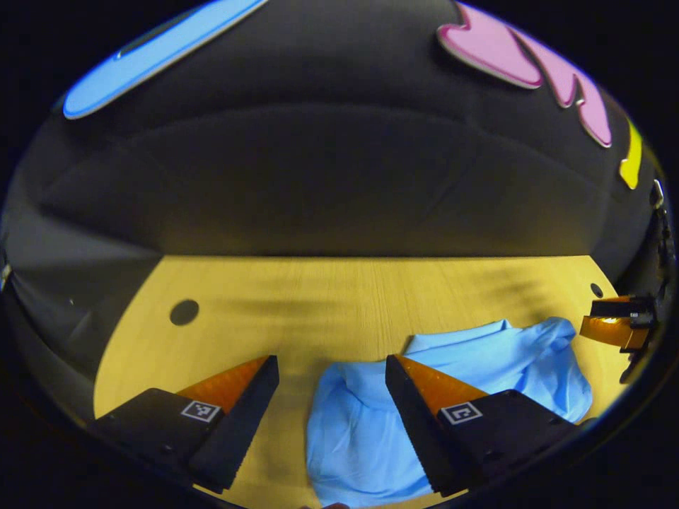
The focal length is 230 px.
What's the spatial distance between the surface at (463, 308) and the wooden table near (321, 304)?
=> Roughly 9 in.
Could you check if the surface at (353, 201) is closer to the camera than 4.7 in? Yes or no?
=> No.
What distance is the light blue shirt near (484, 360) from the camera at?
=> Roughly 9 in.
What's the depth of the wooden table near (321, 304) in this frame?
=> Roughly 12 in.
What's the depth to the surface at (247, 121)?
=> Roughly 5 in.
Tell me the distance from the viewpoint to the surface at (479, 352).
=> Roughly 9 in.
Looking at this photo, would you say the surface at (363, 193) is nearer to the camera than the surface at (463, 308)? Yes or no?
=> Yes.
